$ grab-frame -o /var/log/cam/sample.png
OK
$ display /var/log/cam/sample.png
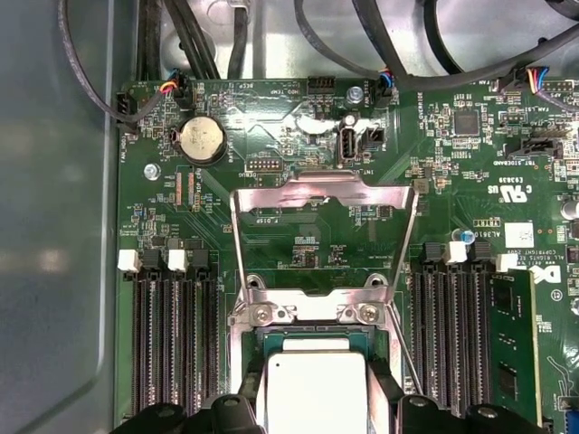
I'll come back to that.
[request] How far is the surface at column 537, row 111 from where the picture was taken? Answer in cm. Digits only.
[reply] 16.7
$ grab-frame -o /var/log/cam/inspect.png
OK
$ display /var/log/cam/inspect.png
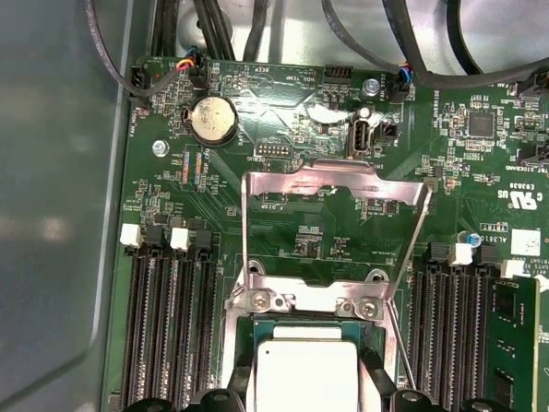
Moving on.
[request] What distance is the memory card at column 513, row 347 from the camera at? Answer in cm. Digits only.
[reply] 13.7
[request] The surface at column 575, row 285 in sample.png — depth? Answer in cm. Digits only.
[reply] 16.2
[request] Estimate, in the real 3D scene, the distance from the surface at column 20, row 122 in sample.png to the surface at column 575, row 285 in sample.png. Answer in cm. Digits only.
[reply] 22.8
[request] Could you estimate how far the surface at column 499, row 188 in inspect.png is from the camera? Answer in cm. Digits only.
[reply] 16.4
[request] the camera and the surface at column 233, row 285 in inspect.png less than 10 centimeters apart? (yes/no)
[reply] no
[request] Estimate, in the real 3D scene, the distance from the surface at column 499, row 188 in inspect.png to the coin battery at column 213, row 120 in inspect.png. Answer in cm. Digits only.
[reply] 13.3
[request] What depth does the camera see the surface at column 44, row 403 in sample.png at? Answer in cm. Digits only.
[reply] 11.9
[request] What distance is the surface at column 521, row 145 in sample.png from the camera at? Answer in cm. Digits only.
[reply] 15.7
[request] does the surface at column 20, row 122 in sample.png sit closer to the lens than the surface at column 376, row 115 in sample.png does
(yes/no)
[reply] yes
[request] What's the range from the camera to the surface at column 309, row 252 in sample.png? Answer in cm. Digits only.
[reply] 16.3
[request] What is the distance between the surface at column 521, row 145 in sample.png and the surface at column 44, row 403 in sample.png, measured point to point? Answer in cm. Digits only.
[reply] 21.1
